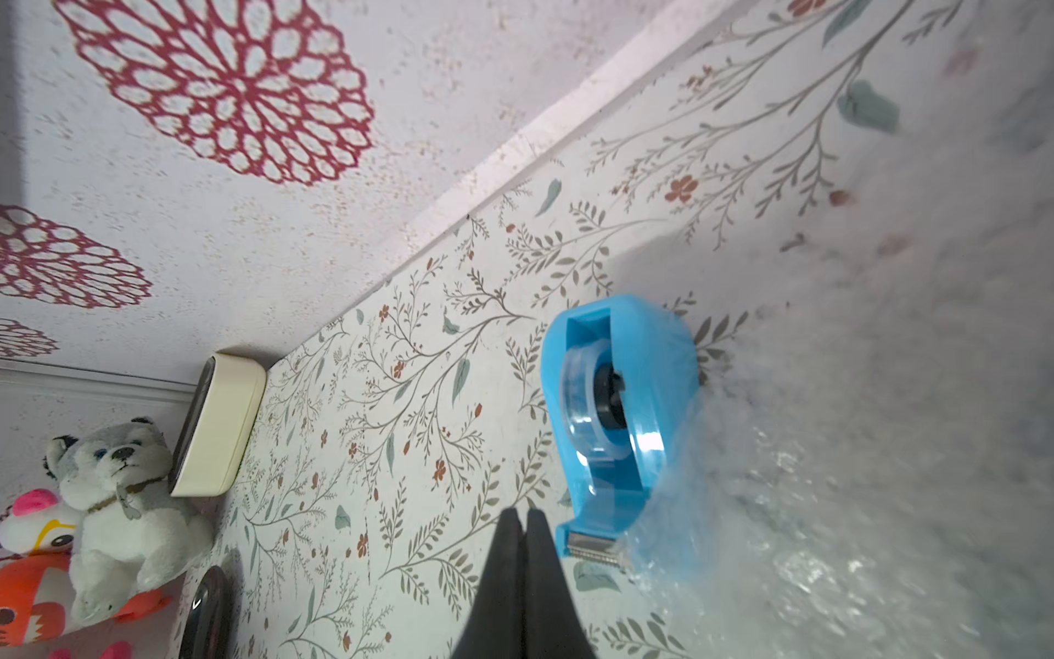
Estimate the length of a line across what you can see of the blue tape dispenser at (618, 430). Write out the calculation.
True size ≈ 5.0 cm
Edge pixels: (555, 436), (680, 425)
Size in pixels = sqrt((680 - 555)^2 + (436 - 425)^2) = 125 px
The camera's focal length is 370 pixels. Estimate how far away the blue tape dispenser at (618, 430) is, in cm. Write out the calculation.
Depth = focal length * true size / size in pixels = 370 * 5.0 / 125 = 14.8 cm
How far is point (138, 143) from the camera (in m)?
0.285
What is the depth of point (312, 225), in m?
0.377
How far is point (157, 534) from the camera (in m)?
0.509
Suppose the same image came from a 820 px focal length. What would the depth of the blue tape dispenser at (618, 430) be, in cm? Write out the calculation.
Depth = focal length * true size / size in pixels = 820 * 5.0 / 125 = 32.8 cm
